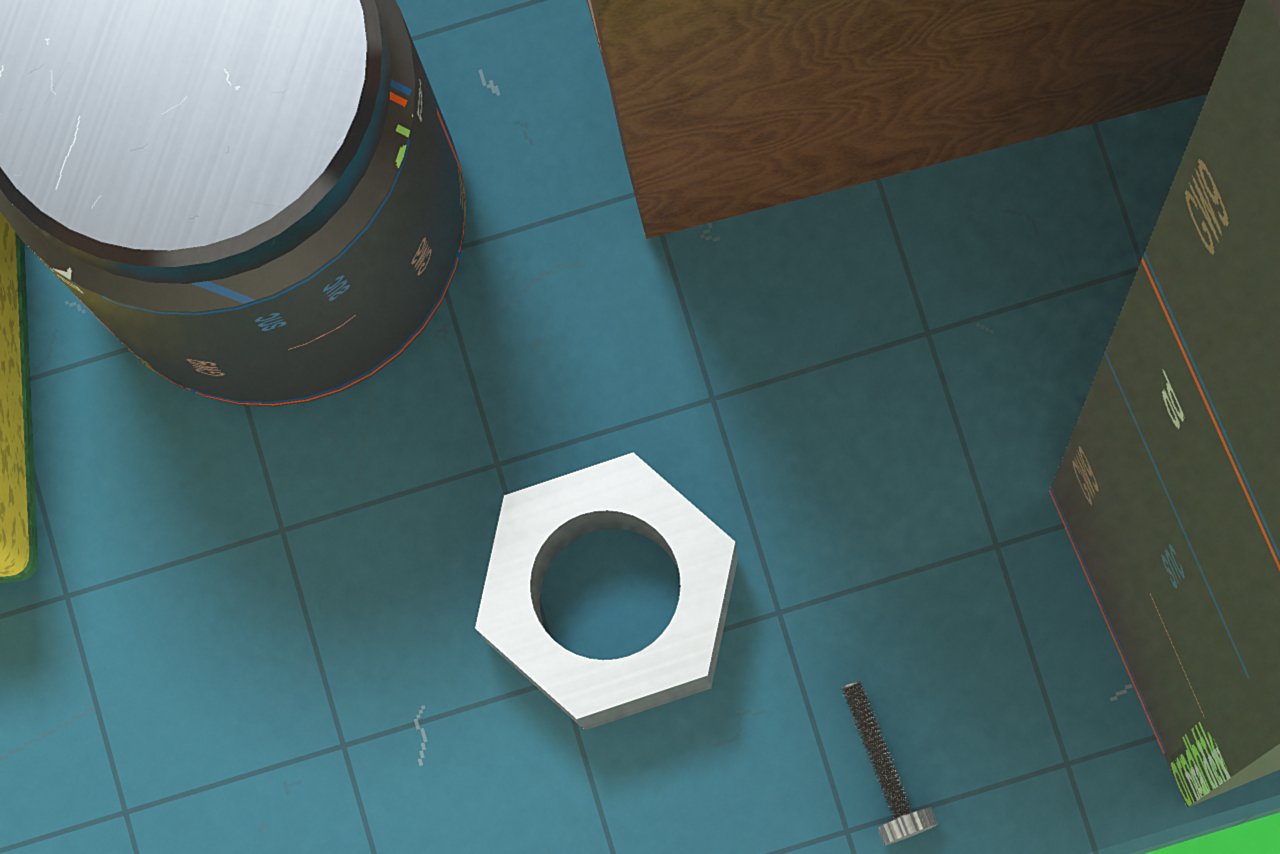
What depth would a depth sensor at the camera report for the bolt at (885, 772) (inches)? About 22.7 in
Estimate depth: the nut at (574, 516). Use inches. About 22.6 in
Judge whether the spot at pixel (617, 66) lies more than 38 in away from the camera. No
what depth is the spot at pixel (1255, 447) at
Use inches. About 15.6 in
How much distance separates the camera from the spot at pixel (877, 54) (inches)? About 20.7 in
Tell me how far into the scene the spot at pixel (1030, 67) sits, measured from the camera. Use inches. About 21.9 in
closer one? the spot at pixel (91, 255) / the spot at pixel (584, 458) The spot at pixel (91, 255)
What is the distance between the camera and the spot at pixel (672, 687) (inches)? About 22.4 in
